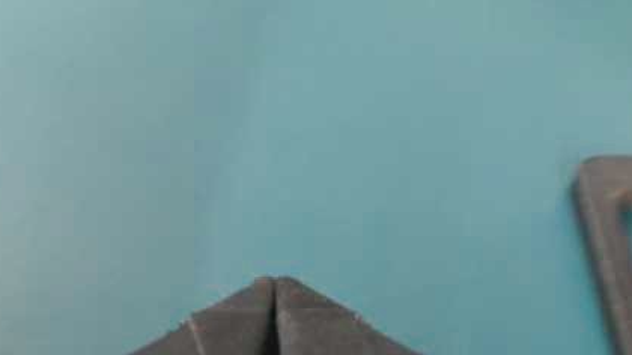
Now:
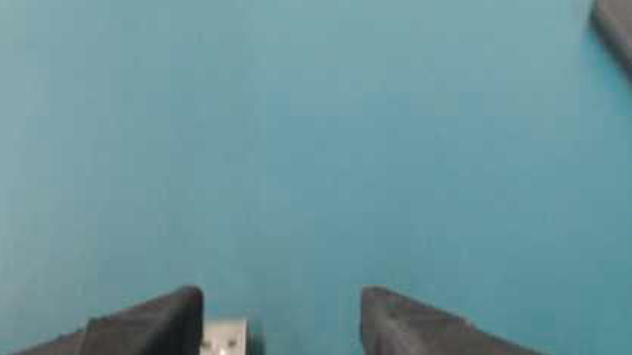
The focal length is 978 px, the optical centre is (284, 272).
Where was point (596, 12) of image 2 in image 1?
[577, 182]
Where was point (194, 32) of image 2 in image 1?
[196, 96]
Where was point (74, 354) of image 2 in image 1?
on the gripper
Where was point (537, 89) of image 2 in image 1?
[496, 244]
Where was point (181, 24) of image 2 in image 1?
[186, 84]
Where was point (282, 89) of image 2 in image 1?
[257, 177]
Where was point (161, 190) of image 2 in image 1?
[111, 248]
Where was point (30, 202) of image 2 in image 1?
out of view
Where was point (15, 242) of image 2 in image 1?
out of view
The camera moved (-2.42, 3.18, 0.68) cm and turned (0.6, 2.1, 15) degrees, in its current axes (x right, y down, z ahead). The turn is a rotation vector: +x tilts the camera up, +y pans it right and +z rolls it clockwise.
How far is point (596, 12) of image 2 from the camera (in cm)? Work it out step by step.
Match in image 1: (577, 182)
Lens distortion: small
Corrected for the turn = (577, 182) rotated by (-0.6, -2.1, -15) degrees = (507, 126)
Shift in y = 126 - 12 = 114 px
Pixels from centre = 126 - 272 = -146 px
Depth = (focal length × move down - pixels from centre × move ahead) / shift = (978 × 3.18 - (-146) × 0.68) / 114 = (3110.04 - (-99.28)) / 114 = 3209.32 / 114 = 28.2 cm
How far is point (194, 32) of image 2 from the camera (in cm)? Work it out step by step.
Match in image 1: (196, 96)
Lens distortion: small
Corrected for the turn = (196, 96) rotated by (-0.6, -2.1, -15) degrees = (119, 139)
Shift in y = 139 - 32 = 107 px
Pixels from centre = 139 - 272 = -133 px
Depth = (focal length × move down - pixels from centre × move ahead) / shift = (978 × 3.18 - (-133) × 0.68) / 107 = (3110.04 - (-90.44)) / 107 = 3200.48 / 107 = 29.9 cm
